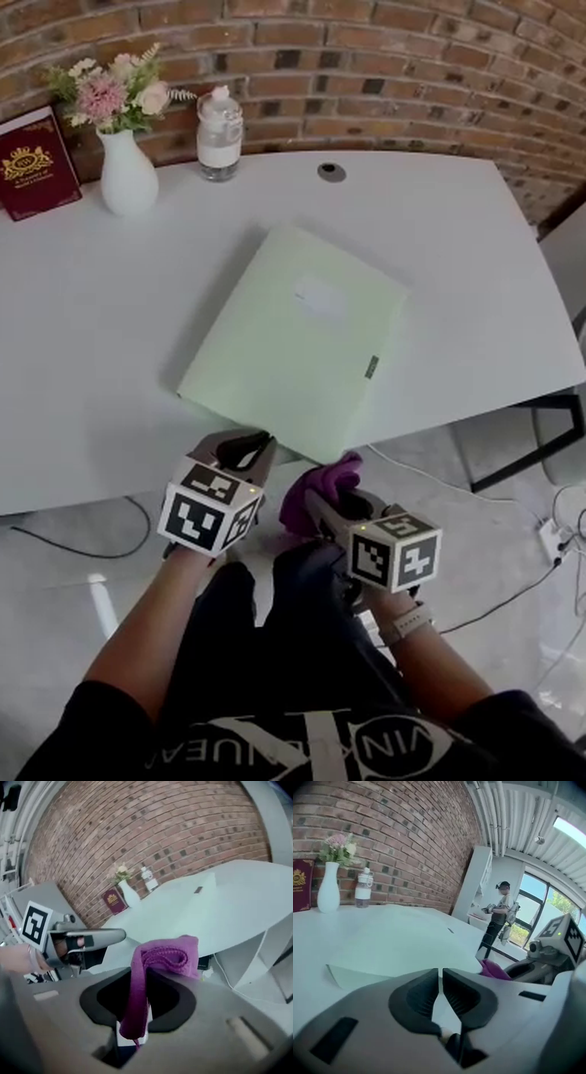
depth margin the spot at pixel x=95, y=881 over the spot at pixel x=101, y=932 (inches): 20.3
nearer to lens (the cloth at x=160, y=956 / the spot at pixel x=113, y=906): cloth at x=160, y=956
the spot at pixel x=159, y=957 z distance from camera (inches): 3.8
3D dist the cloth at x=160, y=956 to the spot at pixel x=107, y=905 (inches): 30.0
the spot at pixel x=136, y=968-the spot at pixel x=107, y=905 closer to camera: spot at pixel x=136, y=968
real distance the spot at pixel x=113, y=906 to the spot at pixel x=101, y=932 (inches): 26.0
